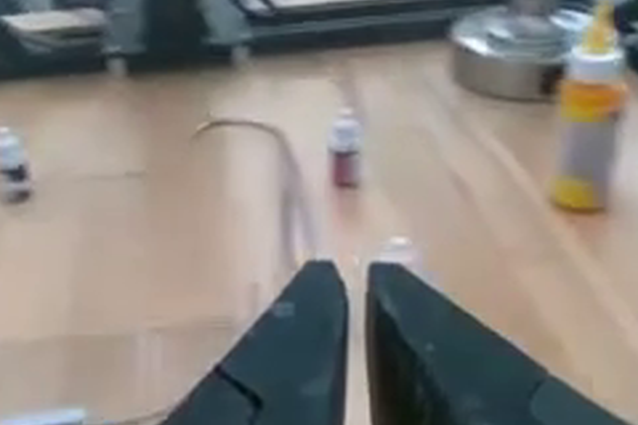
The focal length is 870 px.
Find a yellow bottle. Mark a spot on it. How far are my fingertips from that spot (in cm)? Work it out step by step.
Where the fingertips would meet: pixel (356, 323), depth ≈ 10.9 cm
Yellow bottle: pixel (596, 91), depth ≈ 46.7 cm
Forward = object depth - fingertip depth = 46.7 - 10.9 = 35.8 cm
Right of the fingertips ≈ 16.5 cm
Down from the fingertips ≈ -6.4 cm
Distance = √(forward² + right² + down²) = √(35.8² + 16.5² + (-6.4)²) = 39.9 cm
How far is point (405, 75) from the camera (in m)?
0.70
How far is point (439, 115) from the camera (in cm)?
63.1
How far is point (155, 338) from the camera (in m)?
0.42
